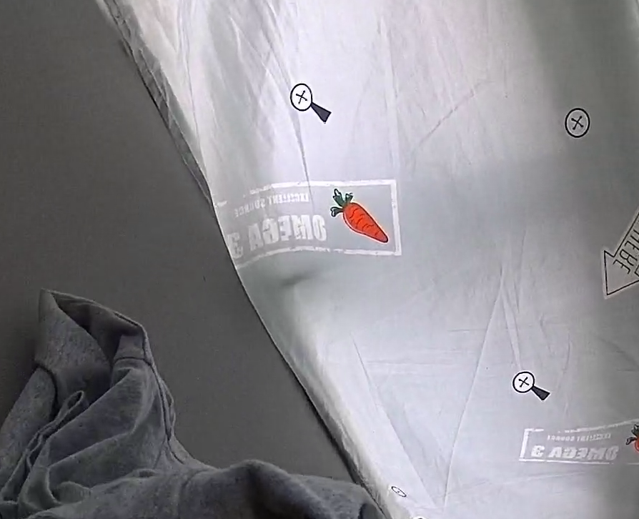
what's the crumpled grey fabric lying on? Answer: the dark grey surface
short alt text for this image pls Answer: Printed white sheet and grey cloth on dark surface
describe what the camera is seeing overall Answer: A large, thin white sheet of plastic-like material, slightly creased, covers most of the right side of a plain dark grey surface. It has printed graphics on it, including magnifying glass symbols, a carrot and some mirrored lettering. A crumpled grey piece of fabric lies at the lower left.
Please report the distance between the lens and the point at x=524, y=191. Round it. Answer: 0.51 m
